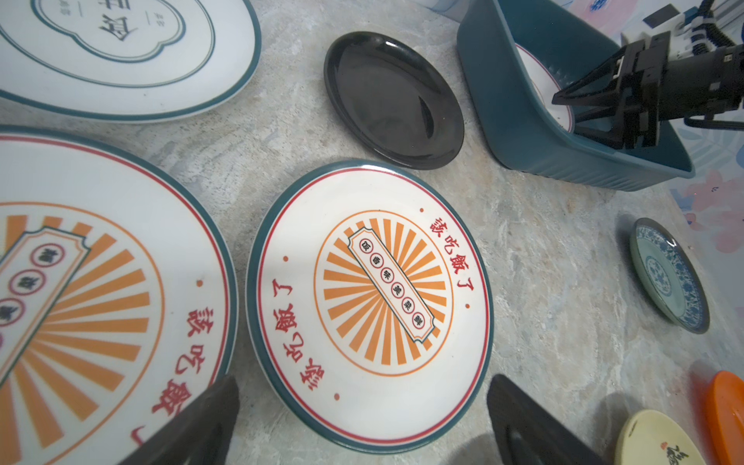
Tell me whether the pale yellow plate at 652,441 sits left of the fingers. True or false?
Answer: false
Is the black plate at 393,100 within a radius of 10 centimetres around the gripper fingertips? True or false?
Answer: false
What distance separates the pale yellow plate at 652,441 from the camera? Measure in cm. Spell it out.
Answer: twenty-five centimetres
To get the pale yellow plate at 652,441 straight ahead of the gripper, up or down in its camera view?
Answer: down
